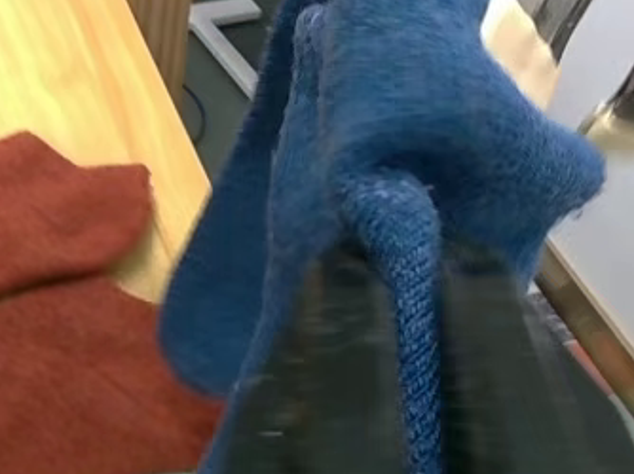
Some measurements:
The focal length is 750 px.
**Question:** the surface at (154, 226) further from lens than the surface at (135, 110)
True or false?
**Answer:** false

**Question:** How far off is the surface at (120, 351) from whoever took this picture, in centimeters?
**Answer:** About 28.7cm.

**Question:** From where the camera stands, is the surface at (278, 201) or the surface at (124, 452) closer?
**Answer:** Should be the surface at (278, 201).

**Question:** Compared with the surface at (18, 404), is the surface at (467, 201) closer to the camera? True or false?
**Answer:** true

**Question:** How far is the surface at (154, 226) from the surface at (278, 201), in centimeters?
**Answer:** roughly 22.4cm

